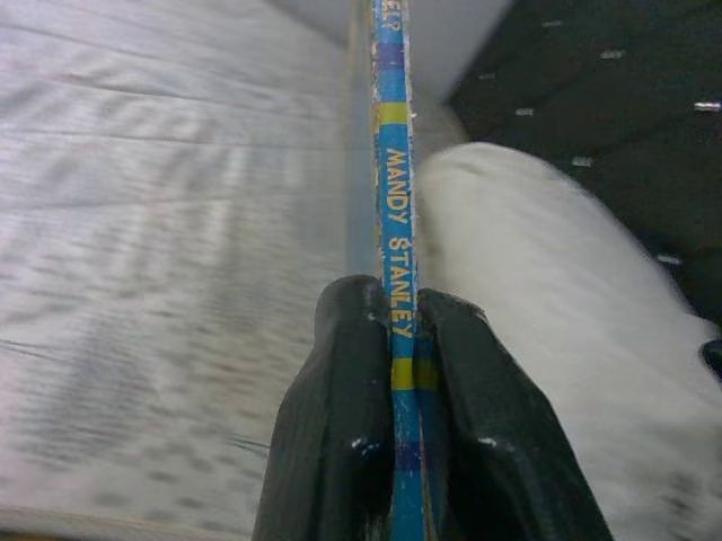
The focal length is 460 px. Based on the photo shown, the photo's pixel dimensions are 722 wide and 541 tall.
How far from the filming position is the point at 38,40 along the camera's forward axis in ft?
1.819

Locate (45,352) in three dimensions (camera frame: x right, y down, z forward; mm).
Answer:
(-202, 51, 287)

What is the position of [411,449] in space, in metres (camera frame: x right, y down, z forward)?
(0.008, 0.033, 0.085)

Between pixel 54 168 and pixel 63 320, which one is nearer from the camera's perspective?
pixel 63 320

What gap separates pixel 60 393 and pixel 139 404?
44 millimetres

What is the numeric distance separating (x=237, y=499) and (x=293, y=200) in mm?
389

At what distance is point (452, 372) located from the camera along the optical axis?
6.7cm

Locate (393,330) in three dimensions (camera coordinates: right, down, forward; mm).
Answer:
(5, 12, 90)

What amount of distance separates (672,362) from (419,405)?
1.435 ft

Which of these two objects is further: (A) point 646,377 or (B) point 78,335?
(A) point 646,377

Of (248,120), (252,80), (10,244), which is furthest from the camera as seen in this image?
(252,80)

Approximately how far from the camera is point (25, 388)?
26.7 centimetres

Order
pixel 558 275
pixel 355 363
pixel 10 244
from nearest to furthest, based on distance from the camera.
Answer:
pixel 355 363
pixel 10 244
pixel 558 275

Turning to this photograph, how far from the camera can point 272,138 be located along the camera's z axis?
69.7cm

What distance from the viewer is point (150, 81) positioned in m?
0.623

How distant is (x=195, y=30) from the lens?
85.6cm

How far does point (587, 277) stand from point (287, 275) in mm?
320

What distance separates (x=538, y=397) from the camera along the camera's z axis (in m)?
0.066

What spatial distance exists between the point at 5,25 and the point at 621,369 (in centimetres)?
76.4

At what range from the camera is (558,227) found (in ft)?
1.857

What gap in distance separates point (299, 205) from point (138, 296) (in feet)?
0.902

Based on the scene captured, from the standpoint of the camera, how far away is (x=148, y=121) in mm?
544

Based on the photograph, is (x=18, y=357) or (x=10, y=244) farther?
(x=10, y=244)
